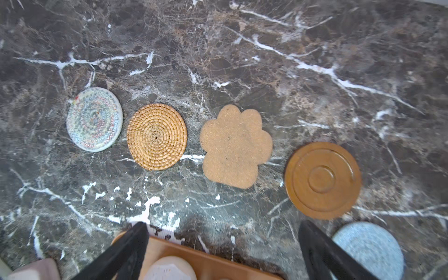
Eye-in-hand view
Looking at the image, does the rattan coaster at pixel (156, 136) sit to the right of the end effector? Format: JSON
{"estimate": false}
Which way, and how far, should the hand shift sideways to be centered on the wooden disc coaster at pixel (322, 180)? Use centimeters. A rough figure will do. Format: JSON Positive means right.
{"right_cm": 15}
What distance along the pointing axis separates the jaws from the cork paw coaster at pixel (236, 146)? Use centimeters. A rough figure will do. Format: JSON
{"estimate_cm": 16}
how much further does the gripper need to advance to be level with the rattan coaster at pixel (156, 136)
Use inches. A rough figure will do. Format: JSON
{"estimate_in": 7}
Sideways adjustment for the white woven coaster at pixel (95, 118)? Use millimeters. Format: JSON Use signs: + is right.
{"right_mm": -222}
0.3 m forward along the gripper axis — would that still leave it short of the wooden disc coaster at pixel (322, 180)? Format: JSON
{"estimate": false}
